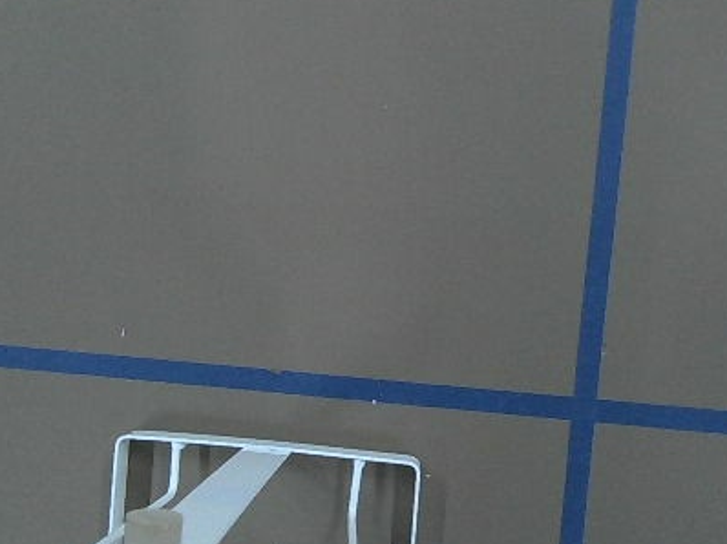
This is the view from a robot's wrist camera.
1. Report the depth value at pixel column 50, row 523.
Pixel column 50, row 523 lies at roughly 37.6 cm from the camera.
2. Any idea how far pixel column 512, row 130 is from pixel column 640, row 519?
Pixel column 512, row 130 and pixel column 640, row 519 are 17.4 cm apart.
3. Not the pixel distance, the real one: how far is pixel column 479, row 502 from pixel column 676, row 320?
Pixel column 676, row 320 lies at a distance from pixel column 479, row 502 of about 11.4 cm.
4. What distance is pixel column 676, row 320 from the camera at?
Pixel column 676, row 320 has a depth from the camera of 35.5 cm.
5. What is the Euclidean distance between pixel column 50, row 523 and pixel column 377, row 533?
Measured in 3D, the distance from pixel column 50, row 523 to pixel column 377, row 533 is 14.8 cm.
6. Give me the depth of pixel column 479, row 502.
The photo places pixel column 479, row 502 at a depth of 36.0 cm.
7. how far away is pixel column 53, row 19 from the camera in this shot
Measured from the camera, pixel column 53, row 19 is 38.3 cm away.
